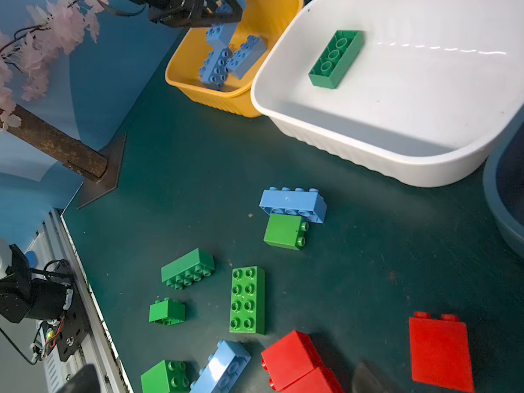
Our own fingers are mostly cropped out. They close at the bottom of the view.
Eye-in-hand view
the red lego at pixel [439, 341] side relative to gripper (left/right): Right.
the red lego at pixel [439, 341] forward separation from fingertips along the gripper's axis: 72 mm.
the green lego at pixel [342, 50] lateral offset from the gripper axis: Right by 152 mm.
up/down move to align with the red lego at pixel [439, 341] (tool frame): Down by 71 mm.
